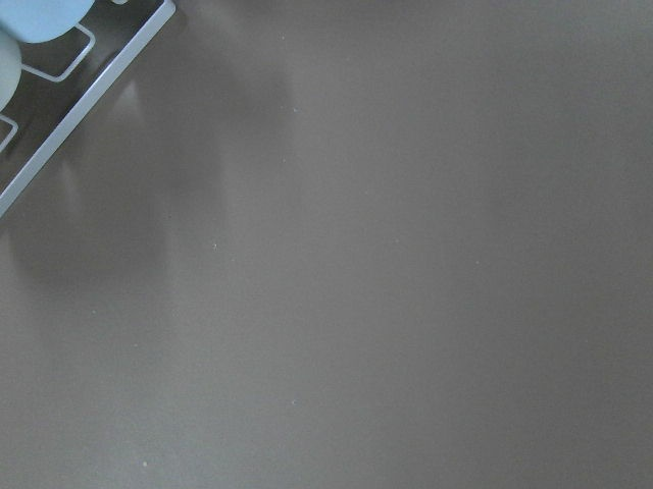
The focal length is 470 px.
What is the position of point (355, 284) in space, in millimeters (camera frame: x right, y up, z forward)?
(20, -26, 332)

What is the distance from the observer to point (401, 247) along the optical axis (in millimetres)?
329

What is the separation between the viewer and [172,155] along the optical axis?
1.133ft

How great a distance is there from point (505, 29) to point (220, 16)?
0.200 meters

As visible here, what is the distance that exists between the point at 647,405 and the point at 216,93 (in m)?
0.365

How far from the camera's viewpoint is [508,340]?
321 millimetres

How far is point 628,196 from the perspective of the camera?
0.315m

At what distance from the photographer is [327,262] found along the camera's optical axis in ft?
1.095

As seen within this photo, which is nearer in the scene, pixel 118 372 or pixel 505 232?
pixel 505 232

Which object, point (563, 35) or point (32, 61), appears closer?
point (563, 35)

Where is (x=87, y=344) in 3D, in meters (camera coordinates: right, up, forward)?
(-0.177, -0.072, 0.350)

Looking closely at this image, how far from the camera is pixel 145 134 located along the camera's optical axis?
13.69 inches

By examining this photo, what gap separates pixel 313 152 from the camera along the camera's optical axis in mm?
336

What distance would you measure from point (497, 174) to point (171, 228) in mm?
232

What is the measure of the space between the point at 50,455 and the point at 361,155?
12.55 inches

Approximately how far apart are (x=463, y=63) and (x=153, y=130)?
226mm

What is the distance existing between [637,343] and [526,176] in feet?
0.435

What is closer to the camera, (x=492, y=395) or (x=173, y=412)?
(x=492, y=395)

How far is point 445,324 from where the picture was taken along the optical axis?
326 millimetres

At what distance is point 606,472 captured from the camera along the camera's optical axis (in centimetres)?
31.5

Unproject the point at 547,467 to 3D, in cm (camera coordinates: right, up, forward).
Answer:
(14.8, -14.8, 31.8)
